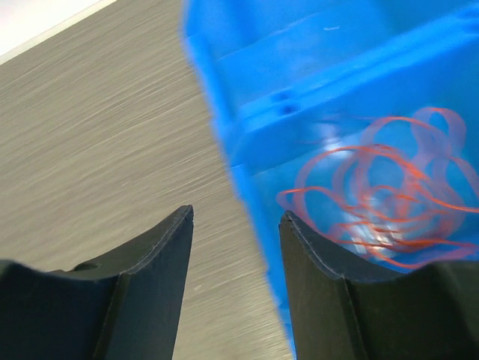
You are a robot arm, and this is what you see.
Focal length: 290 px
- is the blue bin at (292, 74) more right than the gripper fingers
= yes
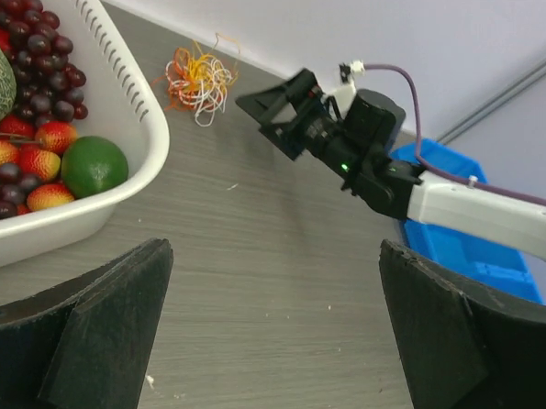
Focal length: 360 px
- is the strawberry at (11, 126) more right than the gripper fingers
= no
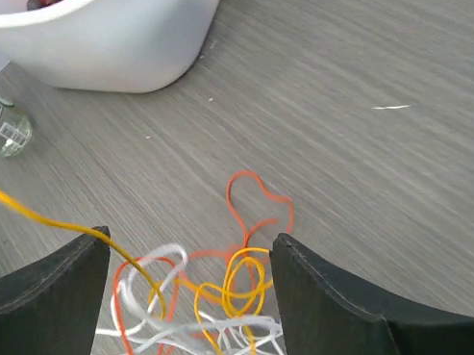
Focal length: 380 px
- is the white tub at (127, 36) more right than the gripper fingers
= no
